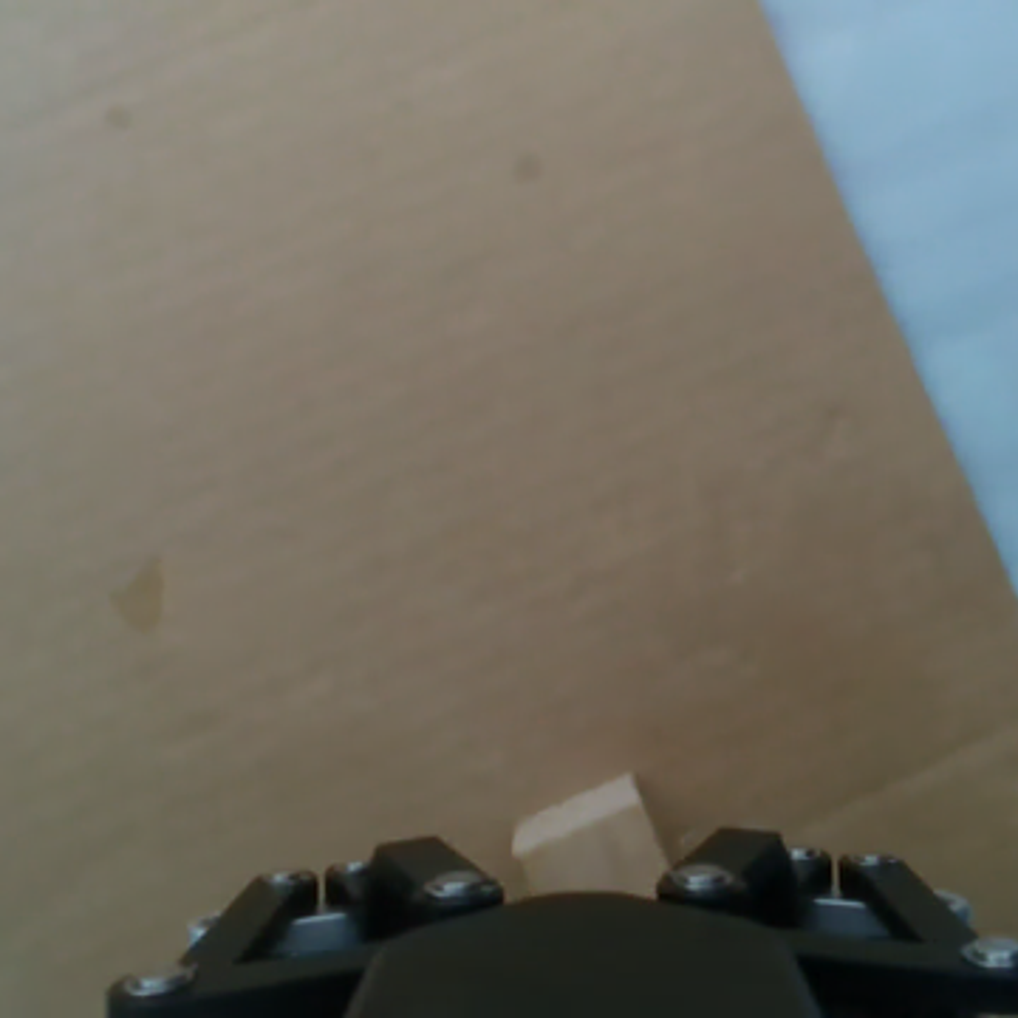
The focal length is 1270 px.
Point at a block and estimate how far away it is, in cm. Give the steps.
Position in the image: (583, 829)
Edge pixels: (525, 879), (653, 827)
Span in the image = sqrt((653 - 525)**2 + (879 - 827)**2) = 138 px
True span ~ 2.9 cm
Depth = focal length * true span / span in the image = 1270 * 2.9 / 138 = 26.7 cm
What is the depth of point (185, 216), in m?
0.29
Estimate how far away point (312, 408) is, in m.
0.29
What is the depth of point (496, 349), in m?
0.30
